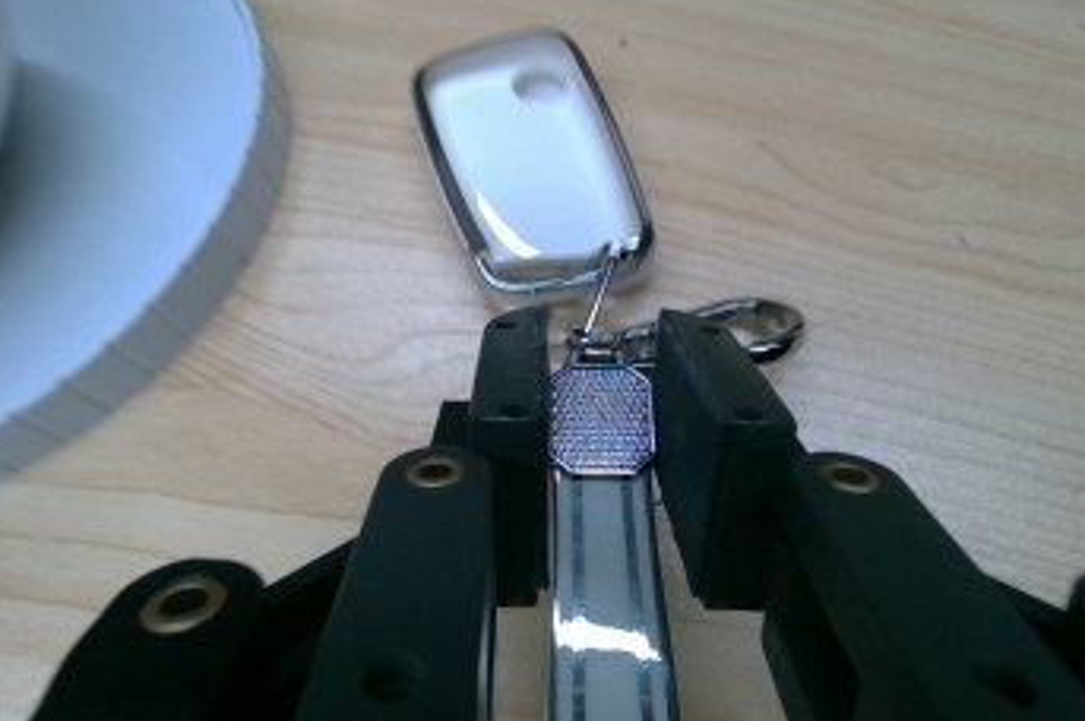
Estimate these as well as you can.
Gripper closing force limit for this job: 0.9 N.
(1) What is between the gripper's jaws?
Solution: The sparkly end of the strap is between the jaws.
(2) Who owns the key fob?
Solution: I can't tell from the photo who owns it.
(3) Distance between the wooden table at (985, 156) and the white key fob at (533, 156) please
In cm, please. Number only.
Solution: 10.4
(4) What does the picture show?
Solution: A black gripper is positioned around the strap of a white key fob on a light wood-grain surface, with a round white object at the left.
(5) The white key fob at (533, 156) — how wide is it in reality? In cm, please. Number only.
Solution: 4.0
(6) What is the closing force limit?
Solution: 0.9 N
